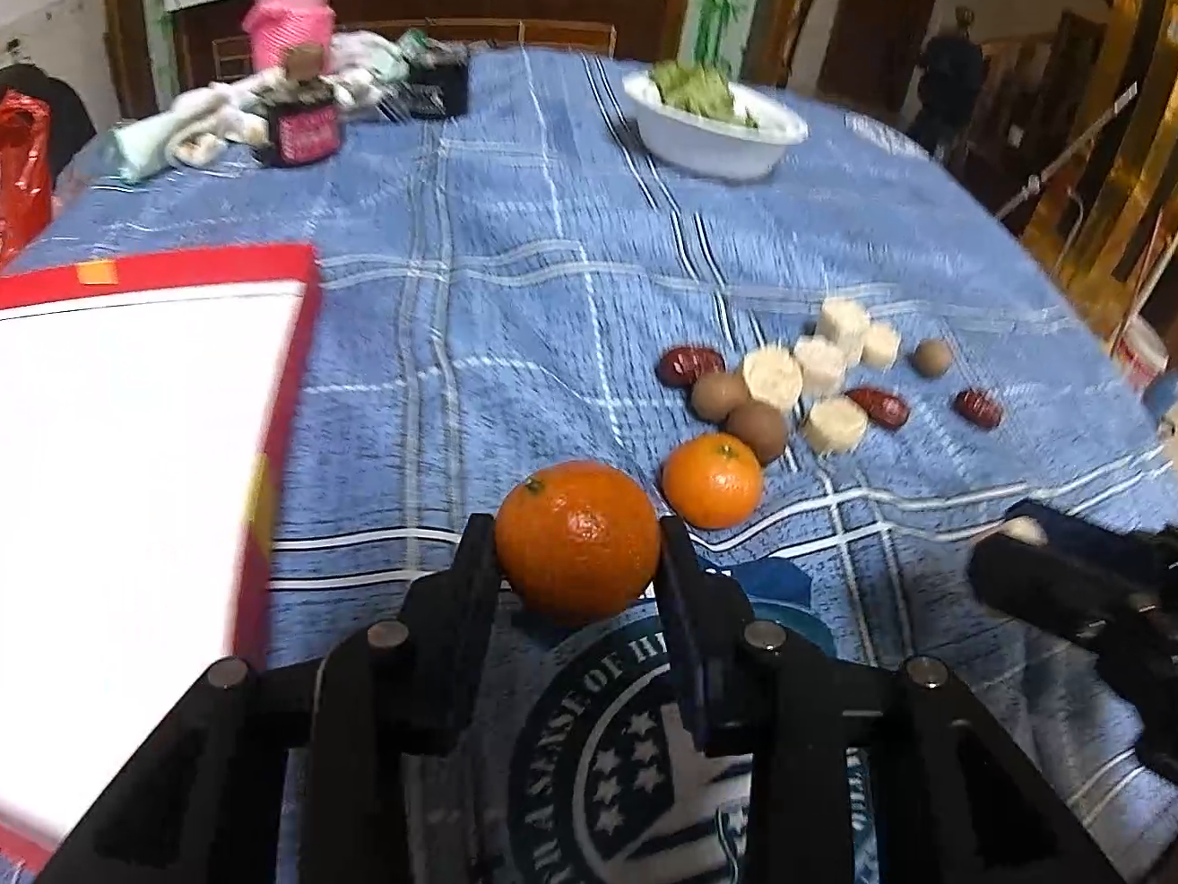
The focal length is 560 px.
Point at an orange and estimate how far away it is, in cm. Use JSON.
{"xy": [576, 541], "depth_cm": 10.0}
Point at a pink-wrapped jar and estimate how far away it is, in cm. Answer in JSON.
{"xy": [290, 28], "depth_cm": 36.1}
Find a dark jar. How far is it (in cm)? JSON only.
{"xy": [301, 126], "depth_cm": 32.3}
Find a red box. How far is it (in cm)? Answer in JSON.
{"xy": [207, 265], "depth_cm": 22.0}
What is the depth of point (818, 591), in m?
0.164
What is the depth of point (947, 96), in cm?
219.0
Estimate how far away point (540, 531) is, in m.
0.102
